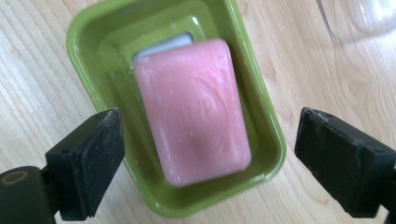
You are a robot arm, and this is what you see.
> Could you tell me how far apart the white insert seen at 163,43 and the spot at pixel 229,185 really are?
The distance is about 9.7 centimetres.
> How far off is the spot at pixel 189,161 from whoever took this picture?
Roughly 11.6 centimetres.
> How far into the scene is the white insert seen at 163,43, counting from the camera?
About 13.5 centimetres from the camera.
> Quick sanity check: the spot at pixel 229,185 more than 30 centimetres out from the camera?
no
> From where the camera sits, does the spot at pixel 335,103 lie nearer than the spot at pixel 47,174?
no
